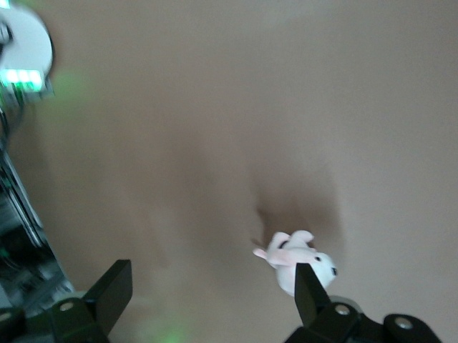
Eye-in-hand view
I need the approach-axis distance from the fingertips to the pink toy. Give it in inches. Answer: 14.8
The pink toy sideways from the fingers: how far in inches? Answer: right by 4.9
